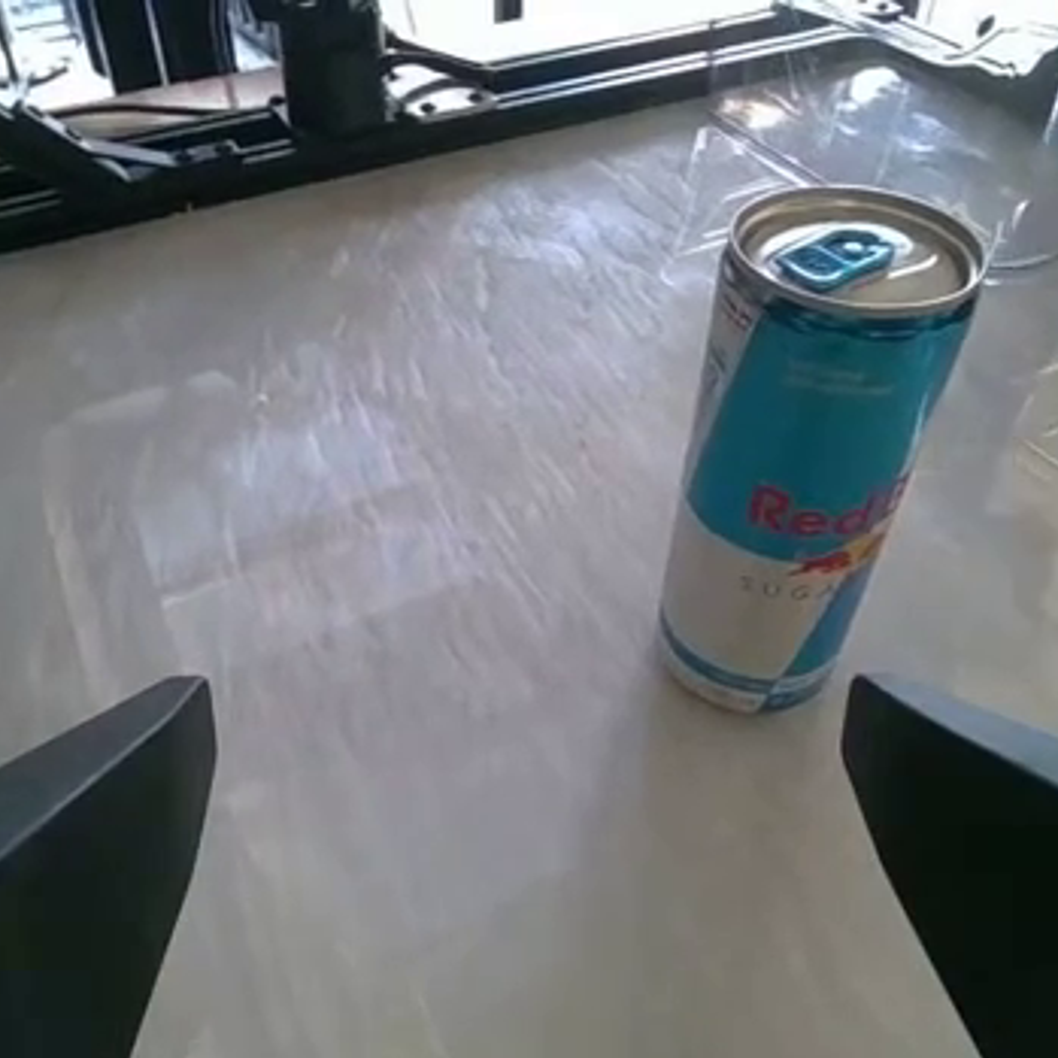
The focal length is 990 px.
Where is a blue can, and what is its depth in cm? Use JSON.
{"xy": [850, 268], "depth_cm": 19.9}
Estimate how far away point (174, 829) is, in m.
0.09
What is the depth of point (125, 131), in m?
0.55
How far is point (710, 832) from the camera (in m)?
0.26
